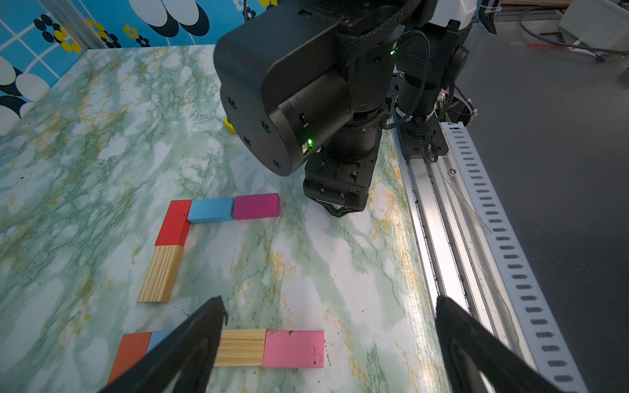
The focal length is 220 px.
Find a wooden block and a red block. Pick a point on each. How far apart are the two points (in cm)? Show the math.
Wooden block: at (156, 290), depth ≈ 25.2 cm
Red block: at (175, 227), depth ≈ 28.9 cm
Difference across the image ≈ 6.1 cm
Depth difference = 28.9 - 25.2 = 3.7 cm
Distance = sqrt(difference across the image^2 + depth difference^2) = sqrt(6.1^2 + 3.7^2) = 7.1 cm
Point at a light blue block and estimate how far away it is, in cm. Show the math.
Location: (208, 210)
Edge pixels: (188, 212), (232, 209)
Size in pixels = sqrt((232 - 188)^2 + (212 - 209)^2) = 44 px
True size ≈ 6.1 cm
Depth = focal length * true size / size in pixels = 220 * 6.1 / 44 = 30.5 cm
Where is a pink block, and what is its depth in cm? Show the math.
Location: (293, 349)
Edge pixels: (264, 349), (324, 349)
Size in pixels = 324 - 264 = 60 px
True size ≈ 6.0 cm
Depth = focal length * true size / size in pixels = 220 * 6.0 / 60 = 22.0 cm
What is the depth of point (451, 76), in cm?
29.0
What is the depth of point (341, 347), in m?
0.23
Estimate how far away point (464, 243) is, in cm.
28.5
